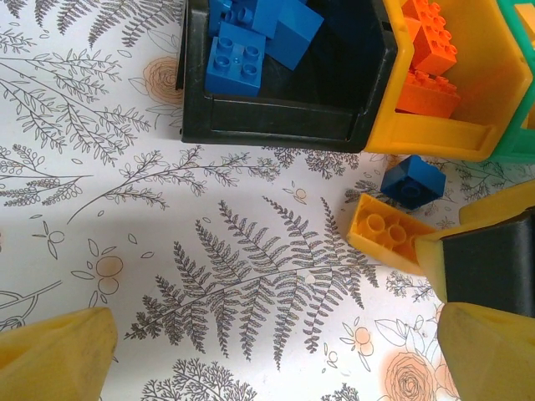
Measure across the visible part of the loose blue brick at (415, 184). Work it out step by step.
Actual size ≈ 4.0 cm
Edge pixels: (391, 168), (437, 199)
Apparent size = √((437 − 391)² + (199 − 168)²) = 55 px
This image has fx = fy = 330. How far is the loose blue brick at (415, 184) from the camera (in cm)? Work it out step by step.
Depth = focal length × actual size / apparent size = 330 × 4.0 / 55 = 24.0 cm
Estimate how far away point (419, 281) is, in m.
0.23
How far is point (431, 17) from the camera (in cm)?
27.2
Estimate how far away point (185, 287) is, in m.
0.18
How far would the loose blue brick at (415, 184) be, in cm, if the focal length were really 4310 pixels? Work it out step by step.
Depth = focal length × actual size / apparent size = 4310 × 4.0 / 55 = 313.5 cm
